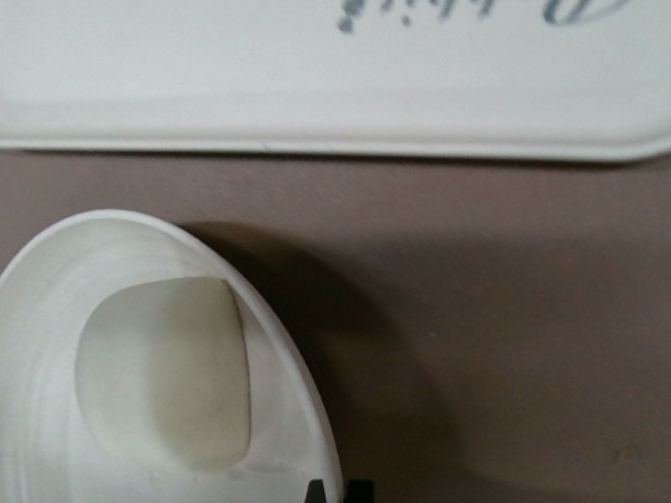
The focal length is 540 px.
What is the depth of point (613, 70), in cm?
13.6
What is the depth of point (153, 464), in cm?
18.0
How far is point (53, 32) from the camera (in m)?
0.209
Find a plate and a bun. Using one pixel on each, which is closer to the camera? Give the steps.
Plate: pixel (27, 467), depth ~ 21.9 cm
Bun: pixel (164, 374), depth ~ 17.2 cm
Compare the depths: 17.2 < 21.9
Closer to the camera: bun
